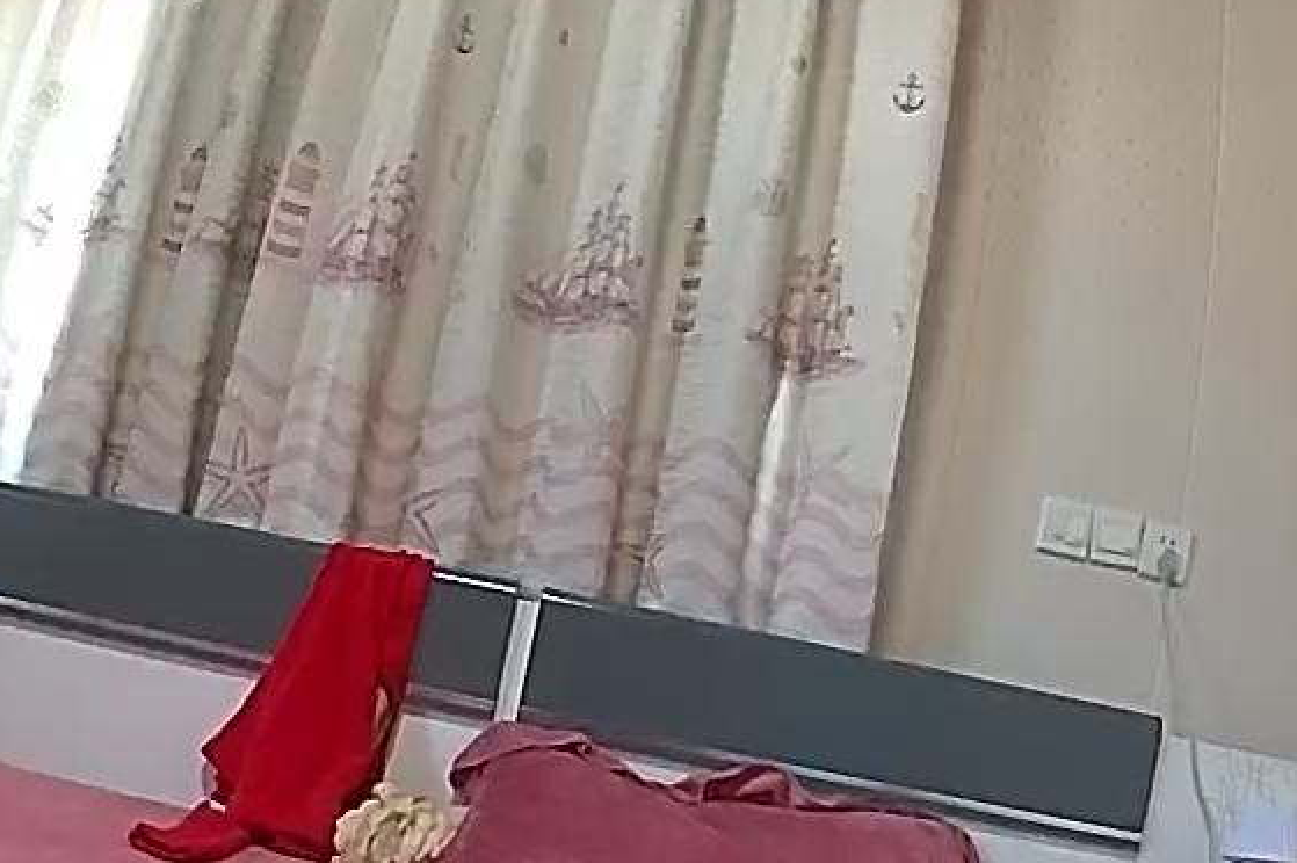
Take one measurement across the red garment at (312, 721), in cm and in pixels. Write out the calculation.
Actual span ≈ 21.0 cm
Endpoints: (256, 683), (380, 769)
Span in the image = √((380 - 256)² + (769 - 683)²) = 151 px
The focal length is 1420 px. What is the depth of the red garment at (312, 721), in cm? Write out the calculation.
Distance from the camera = focal length × actual span / span in the image = 1420 × 21.0 / 151 = 197.5 cm
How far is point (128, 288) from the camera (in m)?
2.09
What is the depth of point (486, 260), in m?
2.03
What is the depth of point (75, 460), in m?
2.09
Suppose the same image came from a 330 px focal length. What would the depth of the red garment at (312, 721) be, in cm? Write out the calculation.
Distance from the camera = focal length × actual span / span in the image = 330 × 21.0 / 151 = 45.9 cm
